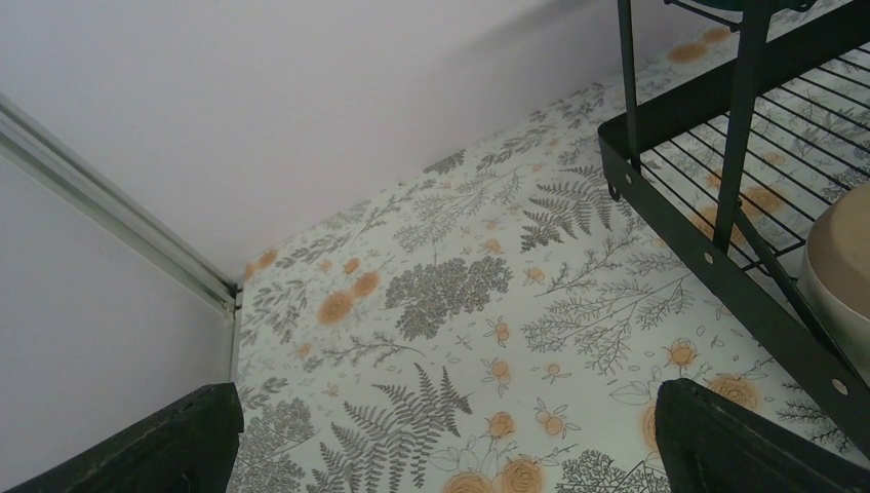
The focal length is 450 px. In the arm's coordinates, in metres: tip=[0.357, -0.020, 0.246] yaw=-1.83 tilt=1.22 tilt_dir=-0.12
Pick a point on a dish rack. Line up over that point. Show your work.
Dish rack: pixel (686, 148)
Going straight down, the gripper lands: below the image
Gap right in the image ≈ 0.163 m
Gap up in the image ≈ 0.314 m
Image right, in the arm's axes = (cos(yaw), sin(yaw)) = (cos(-1.83), sin(-1.83)) = (-0.256, -0.967)
Image up, in the arm's axes = (-sin(yaw), cos(yaw)) = (0.967, -0.256)
Move = gap right * image right + gap up * image up = 0.163 * (-0.256, -0.967) + 0.314 * (0.967, -0.256) = (0.262, -0.238) m
Target = tip + move = (0.357, -0.020) + (0.262, -0.238) = (0.619, -0.258) m
Distance to move = sqrt(0.262^2 + (-0.238)^2) = 0.354 m
Already lined up (within 0.02 m)? 0.354 >= 0.02, so no
